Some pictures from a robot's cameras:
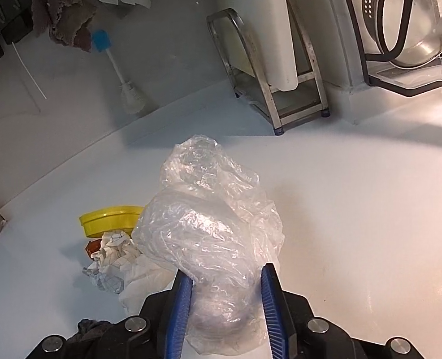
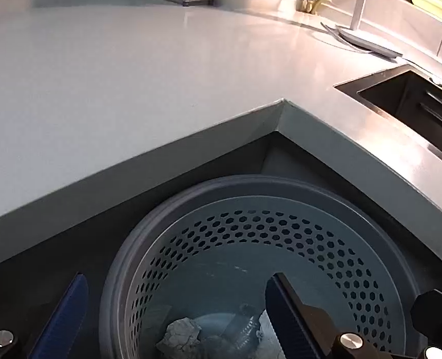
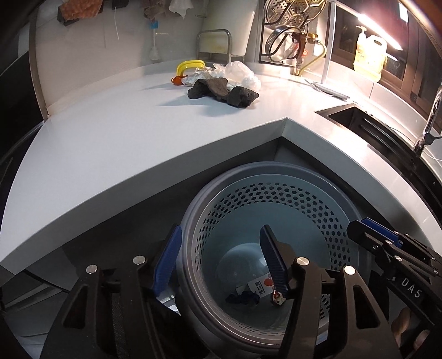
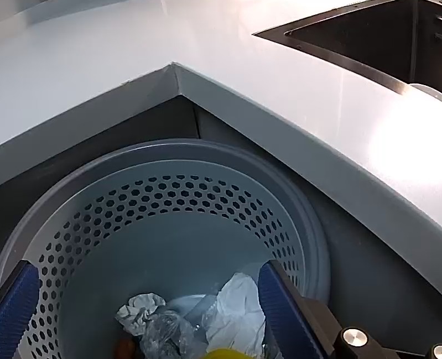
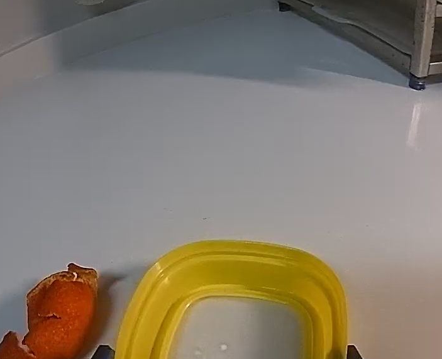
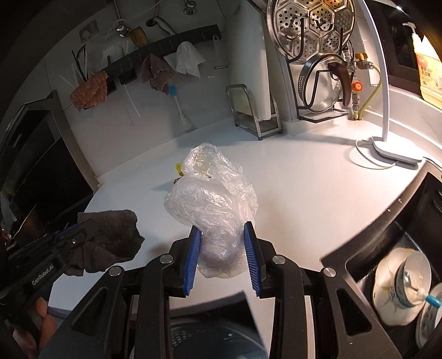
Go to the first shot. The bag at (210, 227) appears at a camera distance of 4.9 inches.
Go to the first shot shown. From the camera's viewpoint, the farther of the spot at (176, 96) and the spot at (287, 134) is the spot at (176, 96).
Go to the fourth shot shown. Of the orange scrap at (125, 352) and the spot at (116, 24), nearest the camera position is the orange scrap at (125, 352).
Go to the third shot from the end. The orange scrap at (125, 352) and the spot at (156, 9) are 20.2 inches apart.
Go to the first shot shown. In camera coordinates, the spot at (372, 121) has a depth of 11.6 inches.
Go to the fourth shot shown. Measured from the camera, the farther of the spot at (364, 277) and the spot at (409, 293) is the spot at (364, 277).
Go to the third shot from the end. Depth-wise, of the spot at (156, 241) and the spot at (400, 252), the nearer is the spot at (400, 252).
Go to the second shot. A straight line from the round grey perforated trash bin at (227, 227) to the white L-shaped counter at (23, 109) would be 8.9 inches long.
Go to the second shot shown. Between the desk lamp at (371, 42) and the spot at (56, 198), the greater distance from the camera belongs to the desk lamp at (371, 42).
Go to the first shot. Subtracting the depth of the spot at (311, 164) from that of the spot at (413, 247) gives -4.7 inches.
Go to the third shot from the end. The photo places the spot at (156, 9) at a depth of 19.5 inches.
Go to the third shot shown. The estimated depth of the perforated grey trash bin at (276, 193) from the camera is 11.7 inches.
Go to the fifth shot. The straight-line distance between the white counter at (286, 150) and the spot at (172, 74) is 5.5 inches.
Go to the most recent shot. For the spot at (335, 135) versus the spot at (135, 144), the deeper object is the spot at (135, 144).
